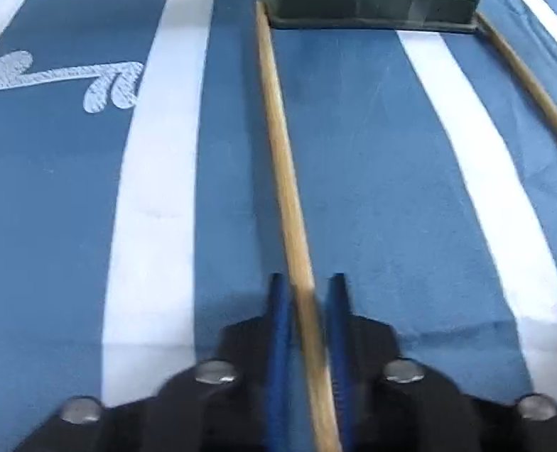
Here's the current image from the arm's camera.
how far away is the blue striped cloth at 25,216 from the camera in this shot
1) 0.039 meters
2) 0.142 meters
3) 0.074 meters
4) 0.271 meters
2

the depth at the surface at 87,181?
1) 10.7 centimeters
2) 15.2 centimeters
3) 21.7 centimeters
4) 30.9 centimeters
2

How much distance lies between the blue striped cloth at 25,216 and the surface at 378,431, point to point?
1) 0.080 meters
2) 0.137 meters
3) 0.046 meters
2

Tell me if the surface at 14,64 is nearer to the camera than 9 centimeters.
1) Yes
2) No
2

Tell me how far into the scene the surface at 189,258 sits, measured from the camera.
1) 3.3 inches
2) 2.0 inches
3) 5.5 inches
3

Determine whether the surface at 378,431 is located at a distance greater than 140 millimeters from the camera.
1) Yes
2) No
2

